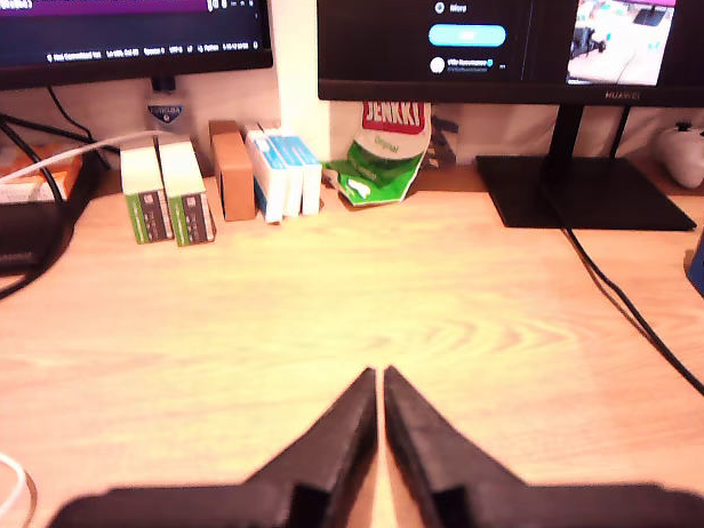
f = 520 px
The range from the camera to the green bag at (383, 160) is 23.2 in.
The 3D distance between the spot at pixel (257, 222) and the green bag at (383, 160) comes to 6.6 in.
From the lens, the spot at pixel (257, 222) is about 20.2 in away.
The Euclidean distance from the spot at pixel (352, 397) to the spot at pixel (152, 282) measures 13.8 in.
